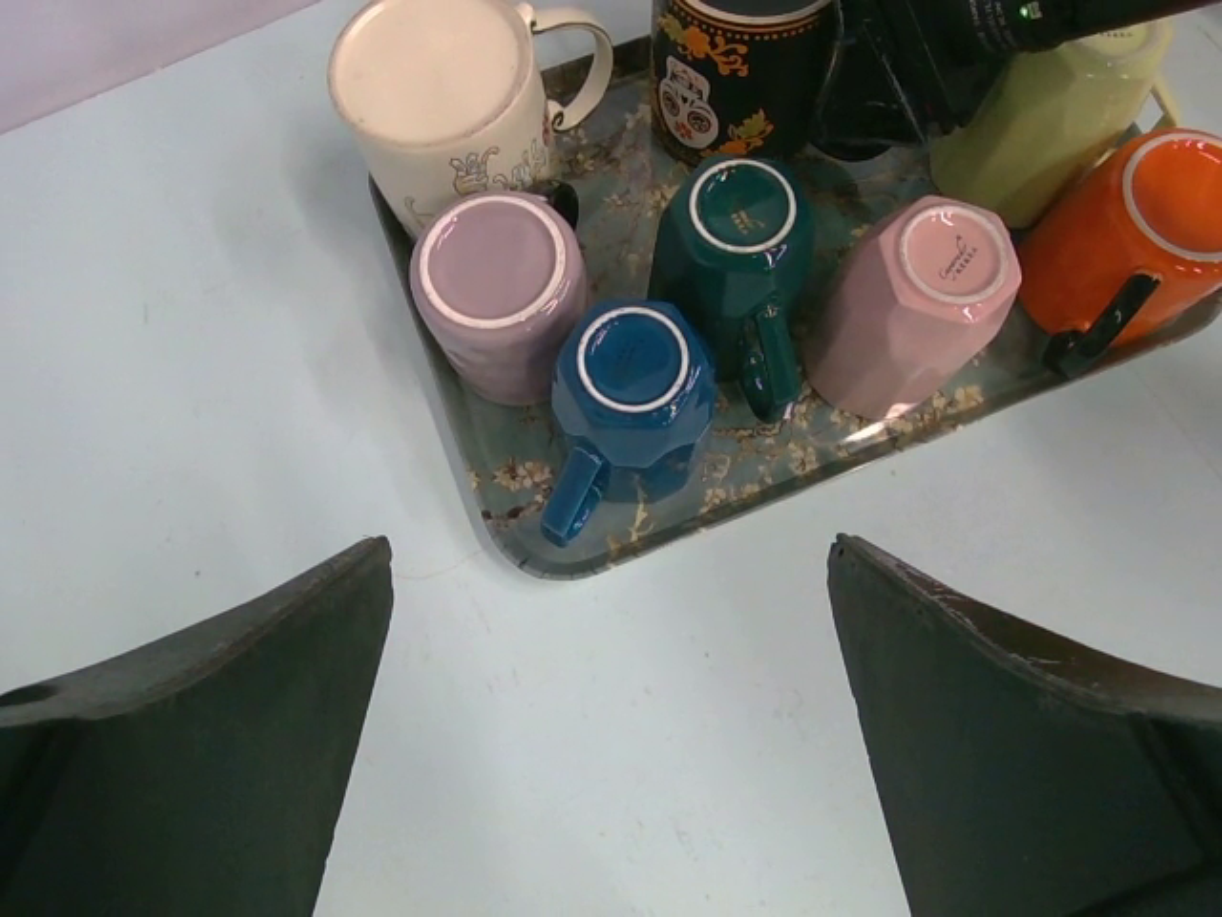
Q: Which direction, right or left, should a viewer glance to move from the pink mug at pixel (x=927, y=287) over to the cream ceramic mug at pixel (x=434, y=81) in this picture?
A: left
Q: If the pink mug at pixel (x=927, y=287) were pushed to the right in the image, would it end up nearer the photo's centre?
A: no
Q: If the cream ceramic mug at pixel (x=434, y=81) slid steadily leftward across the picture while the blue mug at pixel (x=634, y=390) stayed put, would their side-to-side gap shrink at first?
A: no
